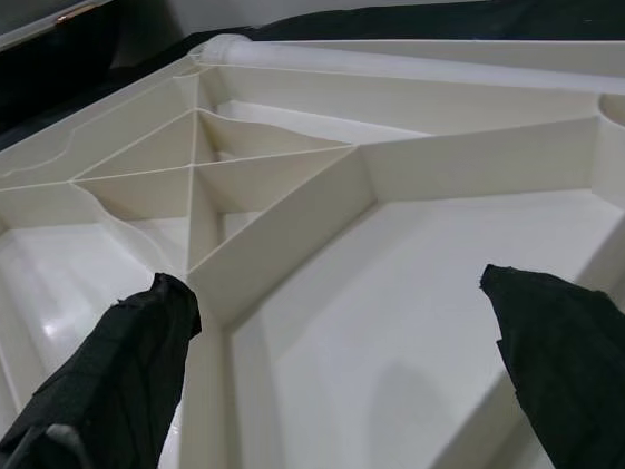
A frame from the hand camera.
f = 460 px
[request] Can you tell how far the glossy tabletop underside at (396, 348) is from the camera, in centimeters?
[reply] 17.0 cm
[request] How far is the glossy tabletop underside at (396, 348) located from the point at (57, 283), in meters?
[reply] 0.201 m
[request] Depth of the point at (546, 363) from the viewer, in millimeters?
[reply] 79 mm
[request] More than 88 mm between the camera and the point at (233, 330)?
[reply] yes
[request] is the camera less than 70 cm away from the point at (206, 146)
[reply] yes
